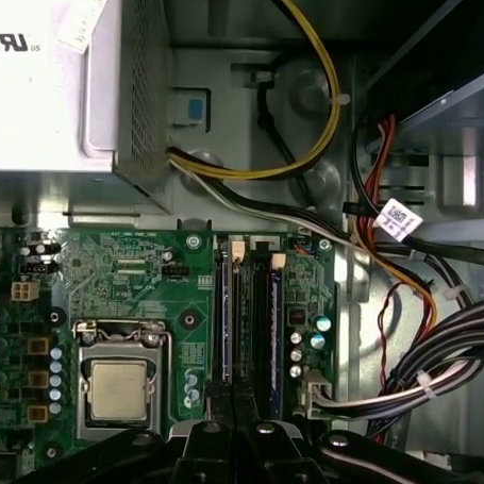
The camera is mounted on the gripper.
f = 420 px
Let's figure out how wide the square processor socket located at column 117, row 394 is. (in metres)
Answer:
0.031 metres
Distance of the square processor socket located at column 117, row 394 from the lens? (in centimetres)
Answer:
22.6 centimetres
